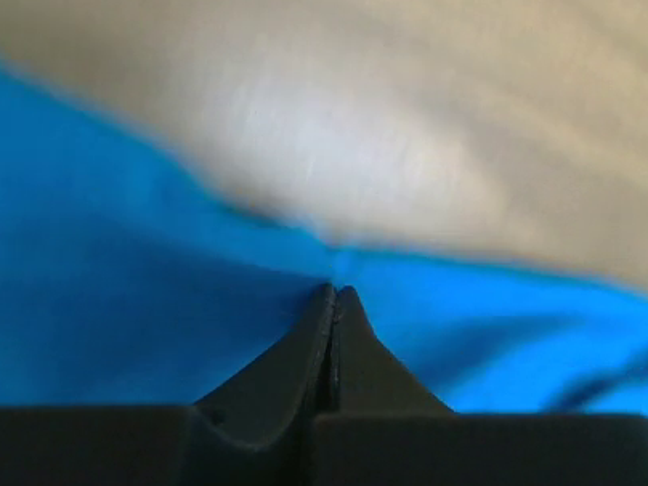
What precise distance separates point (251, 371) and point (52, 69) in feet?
0.228

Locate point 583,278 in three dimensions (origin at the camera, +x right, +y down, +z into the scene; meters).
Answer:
(0.084, 0.011, 0.198)

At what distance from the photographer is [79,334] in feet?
0.441

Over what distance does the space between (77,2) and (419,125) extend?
81 mm

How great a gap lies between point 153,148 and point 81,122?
0.048ft

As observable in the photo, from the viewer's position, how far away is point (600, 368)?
0.205 m

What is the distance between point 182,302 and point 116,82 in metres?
0.048

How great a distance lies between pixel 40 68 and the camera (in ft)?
0.387

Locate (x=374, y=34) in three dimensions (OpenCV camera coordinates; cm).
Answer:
(1.2, -4.8, 14.3)

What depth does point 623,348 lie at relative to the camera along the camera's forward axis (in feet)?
0.684

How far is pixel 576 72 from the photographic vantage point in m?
0.171

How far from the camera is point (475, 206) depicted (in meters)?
0.171

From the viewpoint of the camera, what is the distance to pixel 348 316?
0.121 m

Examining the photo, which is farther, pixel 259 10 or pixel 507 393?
pixel 507 393

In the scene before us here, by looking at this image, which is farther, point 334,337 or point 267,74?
point 267,74

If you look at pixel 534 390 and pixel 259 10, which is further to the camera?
pixel 534 390

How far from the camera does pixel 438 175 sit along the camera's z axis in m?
0.163

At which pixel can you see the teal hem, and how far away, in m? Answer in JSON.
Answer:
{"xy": [85, 294], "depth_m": 0.132}
